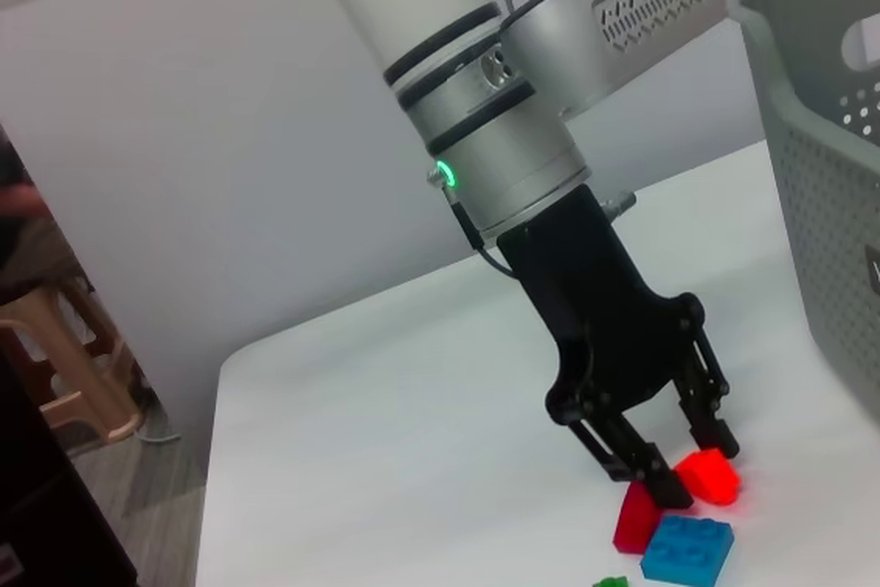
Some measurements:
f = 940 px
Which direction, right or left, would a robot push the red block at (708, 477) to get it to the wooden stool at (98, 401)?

left

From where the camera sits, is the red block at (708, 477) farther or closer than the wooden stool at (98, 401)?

closer

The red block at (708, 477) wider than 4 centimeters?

no

